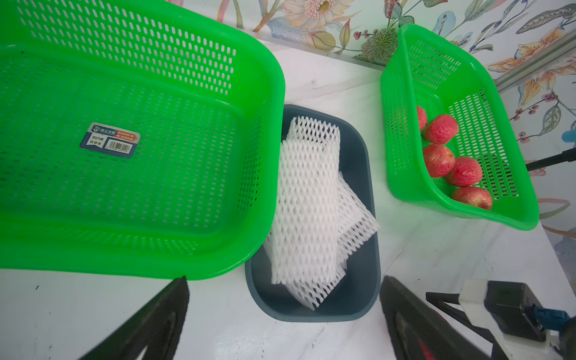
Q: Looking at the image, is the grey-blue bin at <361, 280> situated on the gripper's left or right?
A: Right.
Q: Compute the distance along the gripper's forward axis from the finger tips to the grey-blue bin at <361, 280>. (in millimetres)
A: 106 millimetres.
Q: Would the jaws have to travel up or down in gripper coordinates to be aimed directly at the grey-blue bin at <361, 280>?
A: Down.
